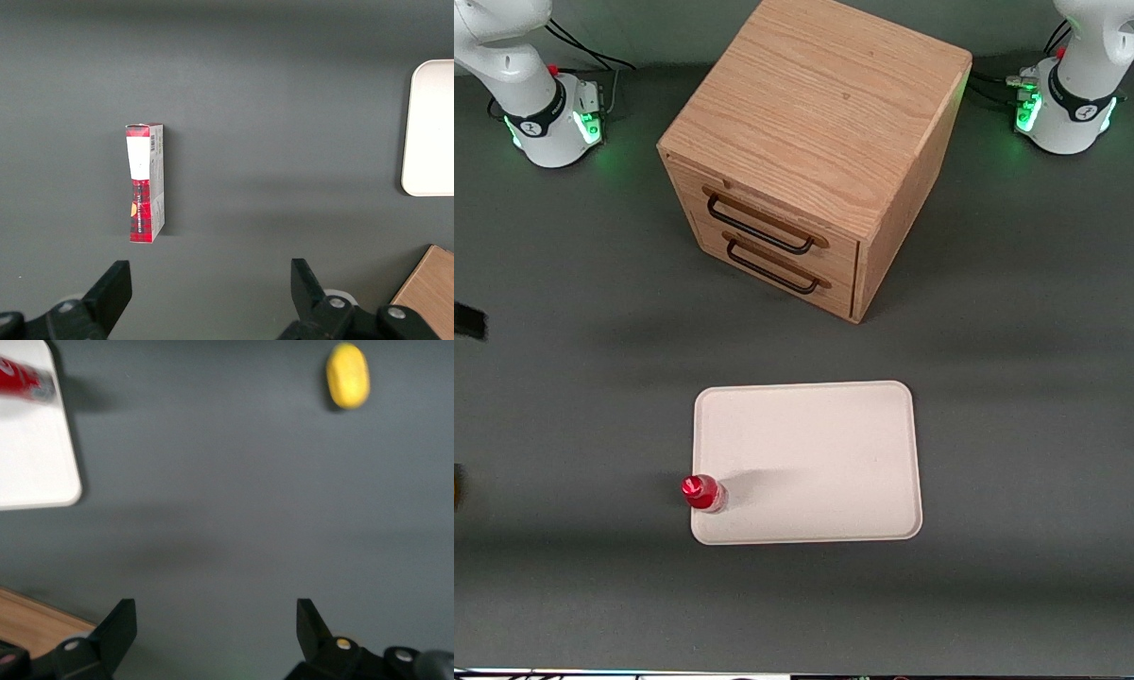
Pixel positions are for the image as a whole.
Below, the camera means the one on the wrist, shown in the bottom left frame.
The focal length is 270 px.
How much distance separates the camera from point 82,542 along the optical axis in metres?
0.488

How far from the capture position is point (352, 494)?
469mm

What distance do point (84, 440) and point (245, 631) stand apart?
45.7 cm

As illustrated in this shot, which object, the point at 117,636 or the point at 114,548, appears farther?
the point at 114,548

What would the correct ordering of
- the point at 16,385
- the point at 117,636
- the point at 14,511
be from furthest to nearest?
the point at 14,511
the point at 16,385
the point at 117,636

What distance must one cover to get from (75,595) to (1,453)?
0.277m

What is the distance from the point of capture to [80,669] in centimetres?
7.7

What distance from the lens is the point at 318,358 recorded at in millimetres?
412

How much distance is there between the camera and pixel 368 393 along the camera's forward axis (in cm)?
42.6

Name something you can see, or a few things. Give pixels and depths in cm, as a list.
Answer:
- coke bottle [25,383]: 36.2 cm
- tray [35,460]: 44.6 cm

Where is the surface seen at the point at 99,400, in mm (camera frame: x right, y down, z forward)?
(-205, -173, 426)

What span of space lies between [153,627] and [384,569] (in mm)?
456

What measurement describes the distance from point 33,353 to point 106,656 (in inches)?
19.16

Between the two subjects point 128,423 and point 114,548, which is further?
point 114,548

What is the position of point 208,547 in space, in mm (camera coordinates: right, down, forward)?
(-38, 68, 493)

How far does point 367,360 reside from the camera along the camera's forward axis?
16.27 inches

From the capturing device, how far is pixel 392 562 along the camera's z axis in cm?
50.4

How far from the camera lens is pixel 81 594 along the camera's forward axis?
51.6cm
